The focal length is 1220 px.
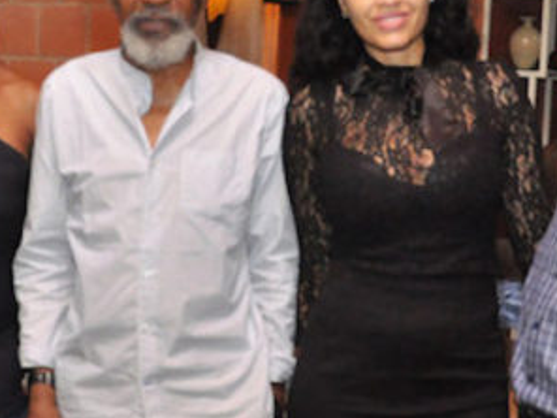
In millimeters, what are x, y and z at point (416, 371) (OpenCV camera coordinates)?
(210, 248, 1869)

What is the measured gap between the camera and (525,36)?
17.0 feet

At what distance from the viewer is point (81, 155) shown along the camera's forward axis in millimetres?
1929

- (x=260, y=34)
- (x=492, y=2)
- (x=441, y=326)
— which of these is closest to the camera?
(x=441, y=326)

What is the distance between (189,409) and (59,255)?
337 millimetres

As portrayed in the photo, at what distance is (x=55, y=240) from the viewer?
6.54 ft

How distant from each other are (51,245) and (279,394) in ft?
1.47

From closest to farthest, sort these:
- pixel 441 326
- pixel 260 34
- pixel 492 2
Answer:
1. pixel 441 326
2. pixel 260 34
3. pixel 492 2

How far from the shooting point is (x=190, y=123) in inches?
76.2

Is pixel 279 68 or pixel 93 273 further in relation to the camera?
pixel 279 68

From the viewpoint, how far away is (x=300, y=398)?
1930 millimetres

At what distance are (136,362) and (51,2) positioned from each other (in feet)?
8.14

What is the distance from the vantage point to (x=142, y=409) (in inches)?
74.9

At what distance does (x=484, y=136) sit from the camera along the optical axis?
1869 millimetres

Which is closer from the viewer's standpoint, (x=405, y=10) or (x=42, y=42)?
(x=405, y=10)

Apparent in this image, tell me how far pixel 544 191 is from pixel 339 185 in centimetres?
31

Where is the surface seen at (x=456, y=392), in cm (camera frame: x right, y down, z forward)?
(27, 28, 188)

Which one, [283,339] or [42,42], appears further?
[42,42]

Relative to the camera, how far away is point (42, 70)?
4.16m

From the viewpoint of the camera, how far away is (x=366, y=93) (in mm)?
1922

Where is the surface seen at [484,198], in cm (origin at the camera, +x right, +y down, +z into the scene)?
(31, -2, 187)

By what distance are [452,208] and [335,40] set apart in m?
0.34

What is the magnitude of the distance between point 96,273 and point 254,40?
7.19 ft
